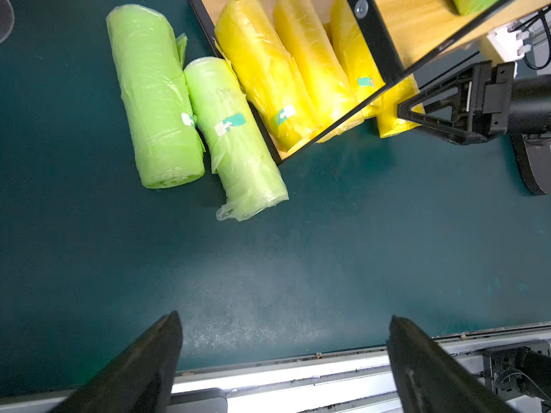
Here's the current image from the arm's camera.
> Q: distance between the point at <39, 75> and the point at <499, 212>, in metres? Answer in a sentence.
Measured in 3D, the distance from the point at <39, 75> to the point at <499, 212> is 0.679 m.
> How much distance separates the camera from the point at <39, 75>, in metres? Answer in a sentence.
Relative to the camera, the point at <39, 75> sits at a depth of 0.201 m.
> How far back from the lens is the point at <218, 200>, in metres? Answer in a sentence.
Along the camera's viewing axis, the point at <218, 200> is 0.243 m out.
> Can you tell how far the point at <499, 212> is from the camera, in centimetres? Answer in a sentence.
The camera sees the point at <499, 212> at a depth of 42.6 cm.
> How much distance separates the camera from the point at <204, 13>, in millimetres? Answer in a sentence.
The estimated depth of the point at <204, 13> from the camera is 254 mm.
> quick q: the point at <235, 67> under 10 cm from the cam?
no
